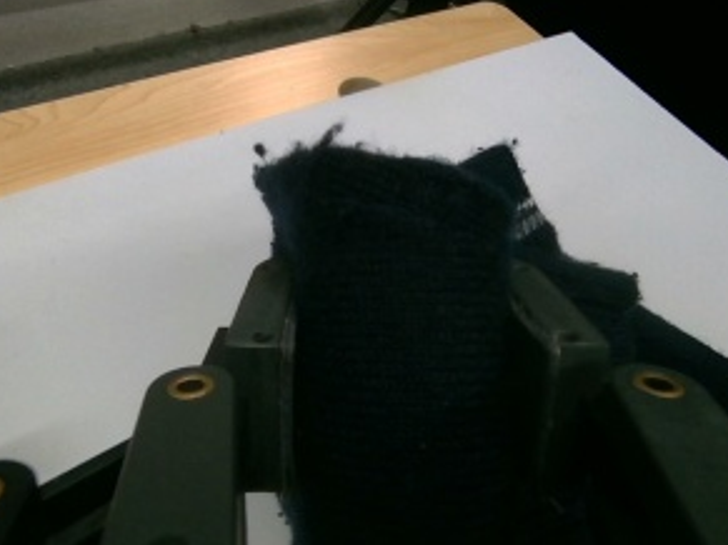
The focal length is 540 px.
[INFO] pixel (198, 473) camera distance: 5.5 centimeters
[INFO] Euclidean pixel (181, 326)–pixel (389, 51): 34.8 centimeters
[INFO] spatial distance pixel (446, 283) to pixel (198, 473): 4.5 centimeters
[INFO] pixel (371, 401) / pixel (631, 178) distance: 44.1 centimeters
[INFO] pixel (631, 178) z-depth: 45.3 centimeters
[INFO] pixel (446, 283) camera range: 8.3 centimeters
